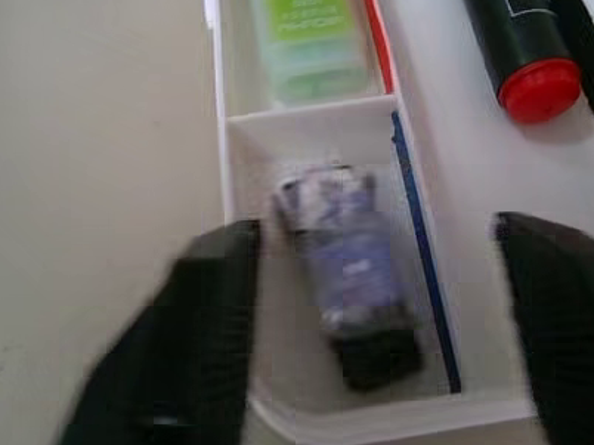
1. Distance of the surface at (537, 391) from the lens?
Approximately 8.2cm
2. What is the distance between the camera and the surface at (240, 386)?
Approximately 8.1cm
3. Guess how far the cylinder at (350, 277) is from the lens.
Approximately 10.8cm
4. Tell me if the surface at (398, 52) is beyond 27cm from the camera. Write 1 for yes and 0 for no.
0
